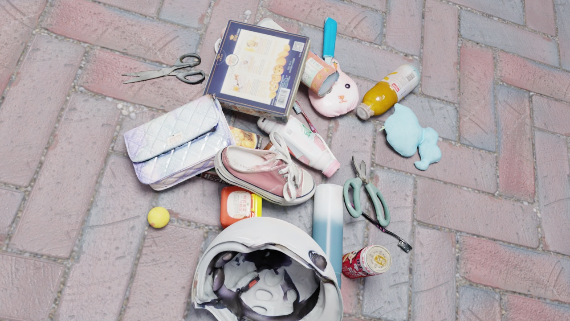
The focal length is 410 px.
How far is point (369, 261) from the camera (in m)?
0.764
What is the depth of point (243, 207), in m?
0.760
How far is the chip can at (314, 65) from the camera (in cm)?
91.9
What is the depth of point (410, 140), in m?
0.937
